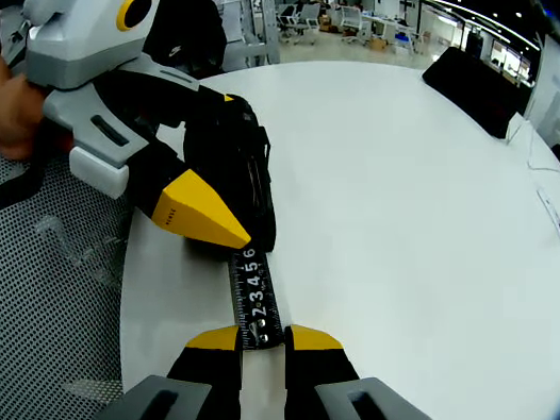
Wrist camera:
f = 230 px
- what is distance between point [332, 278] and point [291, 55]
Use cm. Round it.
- roughly 292 cm
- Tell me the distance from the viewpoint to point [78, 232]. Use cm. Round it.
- roughly 14 cm
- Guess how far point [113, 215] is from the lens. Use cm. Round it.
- roughly 18 cm
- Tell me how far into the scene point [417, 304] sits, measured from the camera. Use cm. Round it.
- roughly 13 cm
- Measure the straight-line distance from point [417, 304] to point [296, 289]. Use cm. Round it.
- roughly 9 cm
